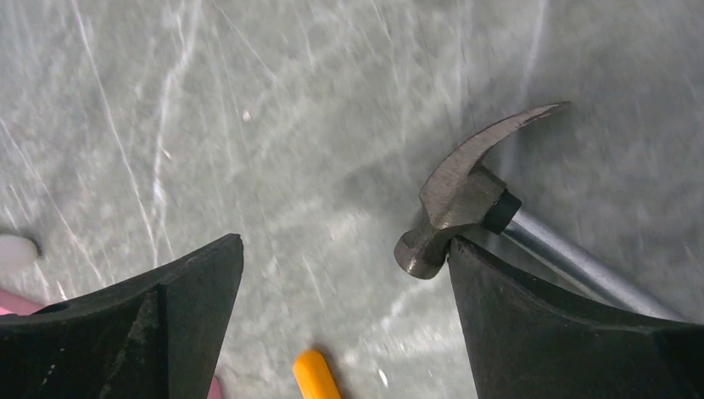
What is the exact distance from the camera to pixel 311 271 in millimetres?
197

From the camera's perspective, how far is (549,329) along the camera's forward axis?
0.07m

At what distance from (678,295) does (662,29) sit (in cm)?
8.4

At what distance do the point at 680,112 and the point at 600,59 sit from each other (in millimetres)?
28

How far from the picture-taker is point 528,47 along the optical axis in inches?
4.82

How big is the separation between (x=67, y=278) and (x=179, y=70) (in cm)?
28.1

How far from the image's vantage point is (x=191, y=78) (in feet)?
0.69

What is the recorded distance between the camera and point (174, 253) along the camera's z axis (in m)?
0.26

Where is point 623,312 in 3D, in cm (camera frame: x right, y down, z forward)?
(5.5, 2.3, 7.2)

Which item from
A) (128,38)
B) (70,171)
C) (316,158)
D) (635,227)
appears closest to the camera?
(635,227)

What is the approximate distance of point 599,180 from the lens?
121 millimetres

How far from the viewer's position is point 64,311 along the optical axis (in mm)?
72

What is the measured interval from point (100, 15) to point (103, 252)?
0.611 ft

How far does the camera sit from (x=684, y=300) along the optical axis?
11.6cm

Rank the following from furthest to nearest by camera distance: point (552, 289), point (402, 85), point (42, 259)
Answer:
point (42, 259) > point (402, 85) > point (552, 289)

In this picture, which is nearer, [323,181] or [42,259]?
[323,181]

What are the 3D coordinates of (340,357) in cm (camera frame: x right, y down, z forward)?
(-0.6, 8.6, 20.1)

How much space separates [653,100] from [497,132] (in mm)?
46

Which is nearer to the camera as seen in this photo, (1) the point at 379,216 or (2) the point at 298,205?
(1) the point at 379,216

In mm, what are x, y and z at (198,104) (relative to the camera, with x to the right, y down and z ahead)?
(-88, -54, 212)

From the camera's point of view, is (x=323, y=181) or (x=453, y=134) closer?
(x=453, y=134)

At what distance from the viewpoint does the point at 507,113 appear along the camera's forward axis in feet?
0.43

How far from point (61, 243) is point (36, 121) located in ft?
0.37
